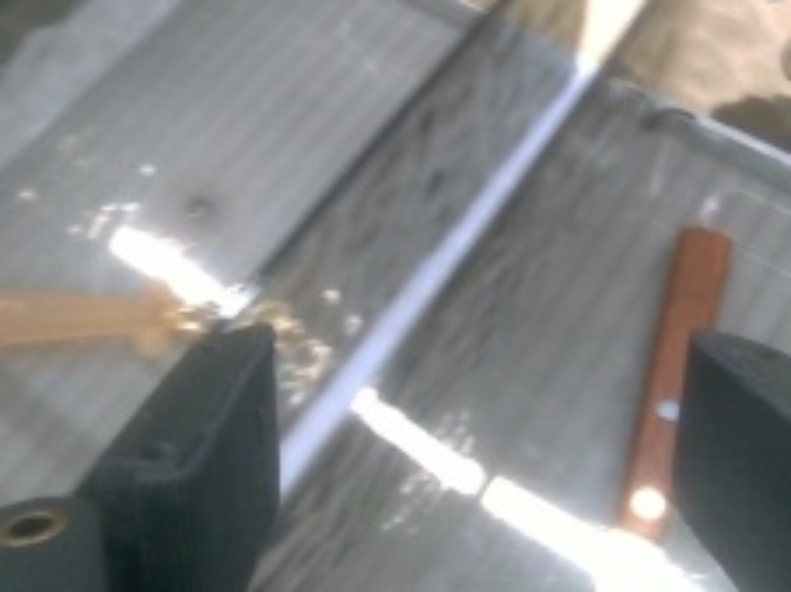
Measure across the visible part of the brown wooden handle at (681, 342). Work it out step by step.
Real size ≈ 9.1 cm
Endpoints: (634, 530), (709, 231)
Size in the image = sqrt((709 - 634)^2 + (530 - 231)^2) = 308 px
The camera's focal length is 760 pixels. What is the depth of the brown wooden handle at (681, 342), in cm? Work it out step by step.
Distance = focal length * real size / size in the image = 760 * 9.1 / 308 = 22.5 cm
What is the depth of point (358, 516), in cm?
19.0
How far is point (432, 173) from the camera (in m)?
0.212
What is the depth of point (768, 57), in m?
0.232
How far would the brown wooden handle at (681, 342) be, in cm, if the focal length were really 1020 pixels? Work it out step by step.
Distance = focal length * real size / size in the image = 1020 * 9.1 / 308 = 30.1 cm
